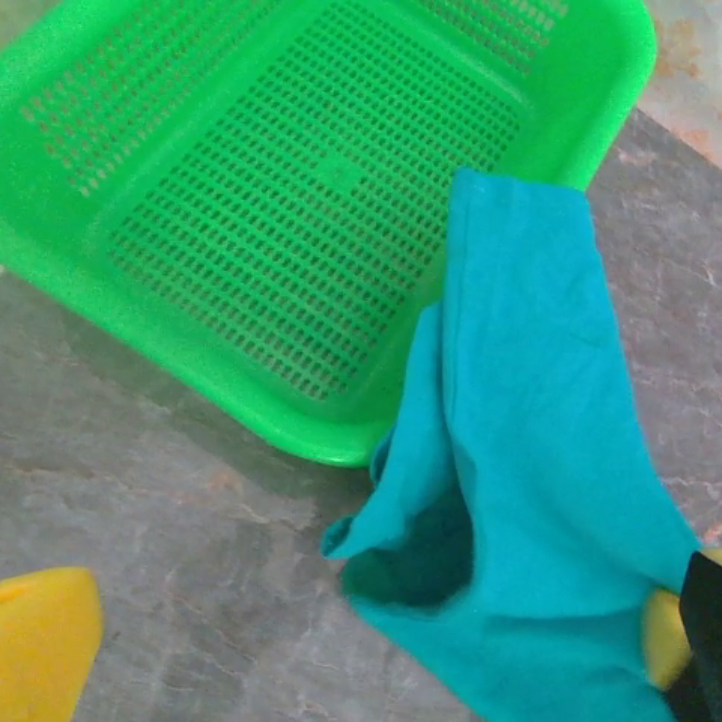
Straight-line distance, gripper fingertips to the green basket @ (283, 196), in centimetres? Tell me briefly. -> I estimate 32.9 centimetres.
